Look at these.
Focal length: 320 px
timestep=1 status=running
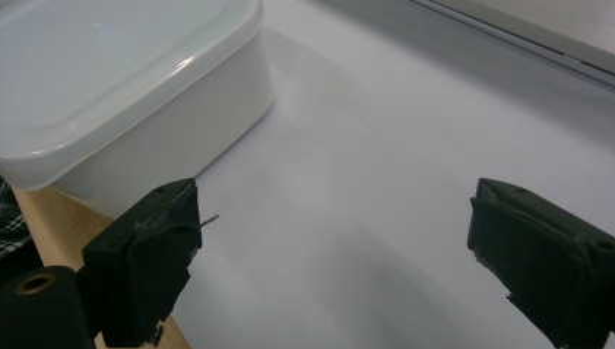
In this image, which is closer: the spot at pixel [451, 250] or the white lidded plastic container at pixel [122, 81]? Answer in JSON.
{"value": "white lidded plastic container at pixel [122, 81]"}
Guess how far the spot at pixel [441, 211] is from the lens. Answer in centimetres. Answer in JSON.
{"value_cm": 15.1}
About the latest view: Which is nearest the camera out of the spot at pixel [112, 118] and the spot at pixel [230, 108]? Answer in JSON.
{"value": "spot at pixel [112, 118]"}
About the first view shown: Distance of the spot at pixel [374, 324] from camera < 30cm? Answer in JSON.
{"value": true}
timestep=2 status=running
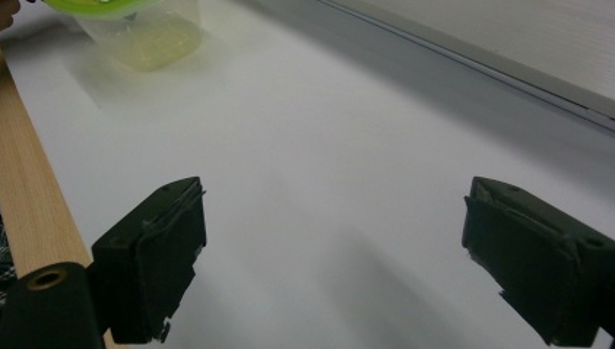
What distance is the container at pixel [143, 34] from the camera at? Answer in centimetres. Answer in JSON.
{"value_cm": 28.1}
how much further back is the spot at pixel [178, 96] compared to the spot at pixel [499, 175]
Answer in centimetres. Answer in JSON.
{"value_cm": 6.6}
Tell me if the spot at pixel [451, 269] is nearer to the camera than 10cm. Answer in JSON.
{"value": false}
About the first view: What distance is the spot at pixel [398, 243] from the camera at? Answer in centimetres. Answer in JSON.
{"value_cm": 14.6}
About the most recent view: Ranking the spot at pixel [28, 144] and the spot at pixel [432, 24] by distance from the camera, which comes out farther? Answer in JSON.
{"value": "spot at pixel [28, 144]"}
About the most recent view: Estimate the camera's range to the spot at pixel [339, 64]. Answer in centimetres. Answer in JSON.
{"value_cm": 22.5}
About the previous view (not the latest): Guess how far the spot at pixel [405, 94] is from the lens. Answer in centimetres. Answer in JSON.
{"value_cm": 18.9}
